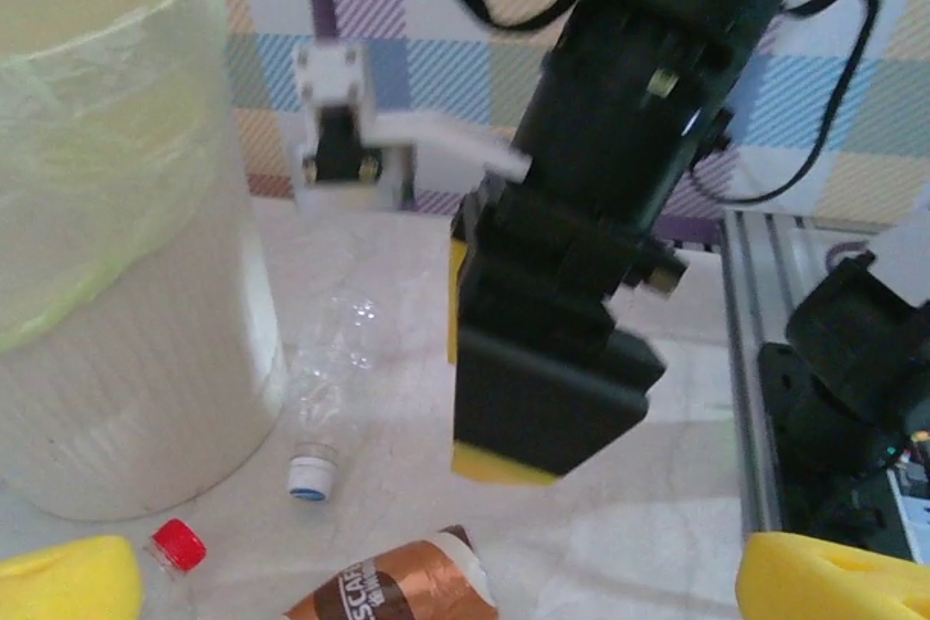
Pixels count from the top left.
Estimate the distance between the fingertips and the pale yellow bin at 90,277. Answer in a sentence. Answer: The gap between the jaw tips and the pale yellow bin at 90,277 is about 244 mm.
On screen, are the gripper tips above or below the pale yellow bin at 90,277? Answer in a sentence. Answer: The gripper tips appear below the pale yellow bin at 90,277 in the image.
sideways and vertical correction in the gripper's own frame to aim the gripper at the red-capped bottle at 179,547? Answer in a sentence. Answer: In the gripper's own frame, pointing the fingers straight at the red-capped bottle at 179,547 calls for a shift of 150 mm to the left and 192 mm down.
